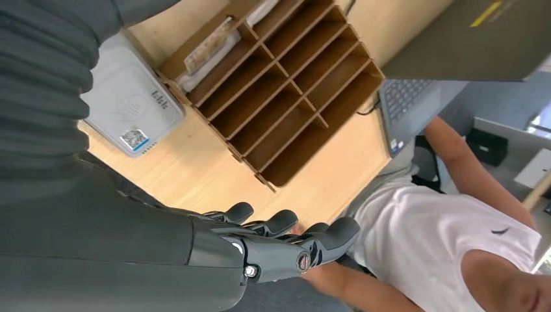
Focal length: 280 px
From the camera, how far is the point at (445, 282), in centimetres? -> roughly 64.6 cm
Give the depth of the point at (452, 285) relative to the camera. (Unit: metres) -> roughly 0.636 m
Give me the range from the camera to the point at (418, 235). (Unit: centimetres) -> roughly 72.6 cm
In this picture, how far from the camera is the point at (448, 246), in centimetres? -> roughly 67.7 cm
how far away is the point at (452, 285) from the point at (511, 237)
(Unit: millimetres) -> roughly 184 mm
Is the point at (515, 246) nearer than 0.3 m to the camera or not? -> nope
